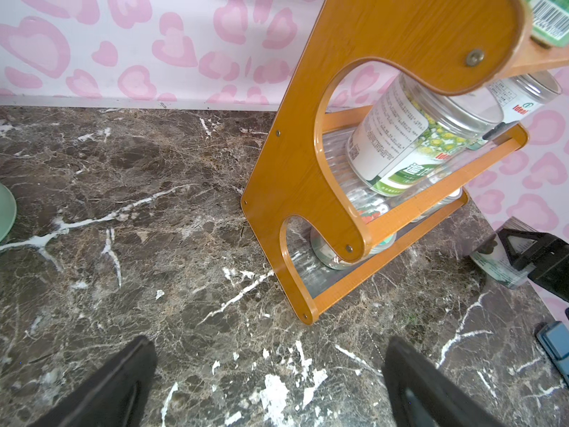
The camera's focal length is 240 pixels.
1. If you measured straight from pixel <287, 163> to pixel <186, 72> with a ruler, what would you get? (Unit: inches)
Around 11.6 inches
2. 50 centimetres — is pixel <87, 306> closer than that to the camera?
Yep
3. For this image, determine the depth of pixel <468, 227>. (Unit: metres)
Around 0.580 metres
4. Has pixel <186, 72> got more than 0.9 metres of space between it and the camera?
Nope
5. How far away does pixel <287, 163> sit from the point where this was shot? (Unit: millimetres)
Around 246 millimetres
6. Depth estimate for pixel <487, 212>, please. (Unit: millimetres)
Around 702 millimetres
